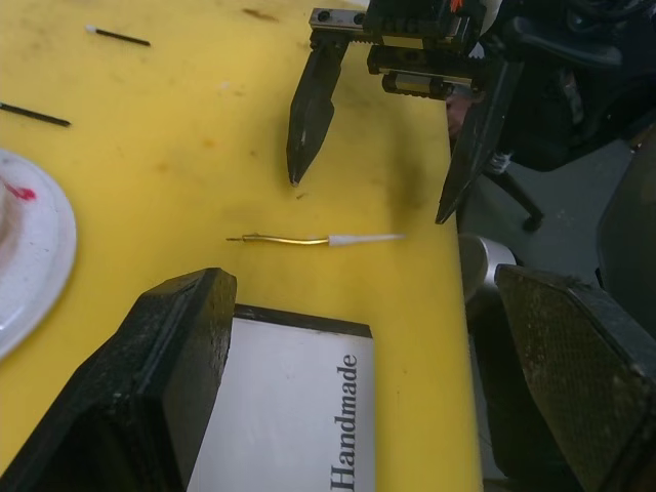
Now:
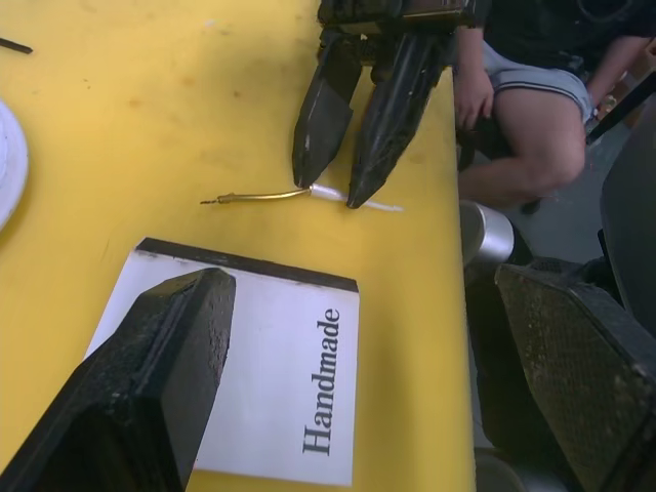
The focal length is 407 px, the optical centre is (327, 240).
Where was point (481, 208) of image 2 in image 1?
[483, 241]
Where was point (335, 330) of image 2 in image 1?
[353, 374]
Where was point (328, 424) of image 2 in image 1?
[352, 463]
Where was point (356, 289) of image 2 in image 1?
[370, 335]
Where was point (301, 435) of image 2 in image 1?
[328, 474]
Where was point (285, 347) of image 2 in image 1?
[309, 393]
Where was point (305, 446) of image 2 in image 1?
[333, 483]
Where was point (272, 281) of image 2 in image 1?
[294, 331]
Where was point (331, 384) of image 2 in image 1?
[352, 425]
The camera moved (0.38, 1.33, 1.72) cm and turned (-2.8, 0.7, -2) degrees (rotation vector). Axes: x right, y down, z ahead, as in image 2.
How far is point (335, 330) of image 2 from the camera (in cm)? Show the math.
Same point in image 1: (353, 374)
Lens distortion: small
Corrected for the turn = (353, 374) rotated by (2.8, -0.7, 2) degrees = (343, 353)
Parallax in y = 353 − 330 = 23 px
Pixels from centre = 353 − 240 = 113 px
Depth = (focal length × move down − pixels from centre × move ahead) ÷ parallax = (407 × 1.33 − 113 × 1.72) ÷ 23 = (541.31 − 194.36) ÷ 23 = 346.95 ÷ 23 = 15.1 cm
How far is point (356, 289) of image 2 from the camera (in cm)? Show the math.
Same point in image 1: (370, 335)
Lens distortion: small
Corrected for the turn = (370, 335) rotated by (2.8, -0.7, 2) degrees = (362, 315)
Parallax in y = 315 − 289 = 26 px
Pixels from centre = 315 − 240 = 75 px
Depth = (focal length × move down − pixels from centre × move ahead) ÷ parallax = (407 × 1.33 − 75 × 1.72) ÷ 26 = (541.31 − 129) ÷ 26 = 412.31 ÷ 26 = 15.9 cm
